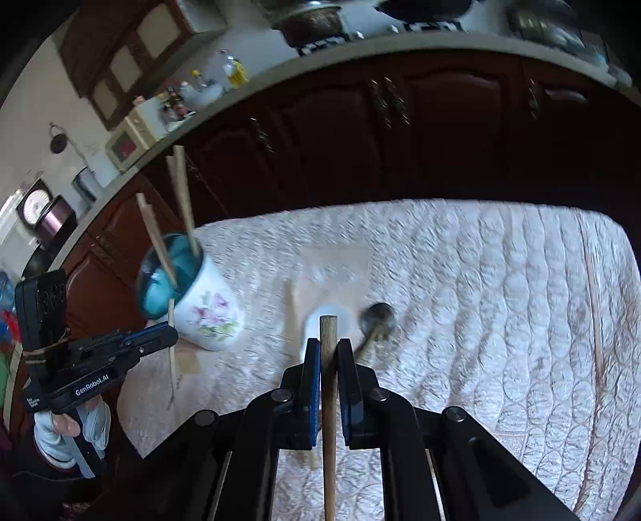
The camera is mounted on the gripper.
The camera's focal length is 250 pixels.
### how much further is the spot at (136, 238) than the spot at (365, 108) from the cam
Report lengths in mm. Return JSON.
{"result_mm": 419}

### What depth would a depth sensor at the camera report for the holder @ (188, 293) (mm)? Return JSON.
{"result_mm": 243}

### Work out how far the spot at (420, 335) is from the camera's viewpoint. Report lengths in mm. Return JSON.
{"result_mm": 238}

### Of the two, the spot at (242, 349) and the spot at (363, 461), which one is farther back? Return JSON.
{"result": "spot at (242, 349)"}

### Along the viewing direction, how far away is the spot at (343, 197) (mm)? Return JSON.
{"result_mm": 848}

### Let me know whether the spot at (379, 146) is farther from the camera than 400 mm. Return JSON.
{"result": true}

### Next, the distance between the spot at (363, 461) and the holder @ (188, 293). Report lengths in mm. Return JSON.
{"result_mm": 248}

